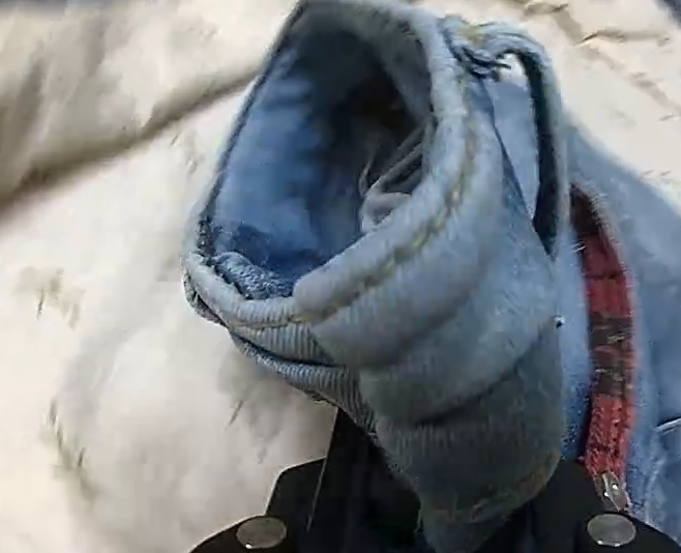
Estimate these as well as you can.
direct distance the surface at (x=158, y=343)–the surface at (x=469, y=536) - 121 millimeters.
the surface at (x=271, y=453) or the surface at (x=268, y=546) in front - The surface at (x=268, y=546).
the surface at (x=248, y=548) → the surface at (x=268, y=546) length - 3 millimeters.
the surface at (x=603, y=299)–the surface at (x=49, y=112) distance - 170 millimeters.
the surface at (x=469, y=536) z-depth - 88 millimeters.
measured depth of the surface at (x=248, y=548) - 78 millimeters.
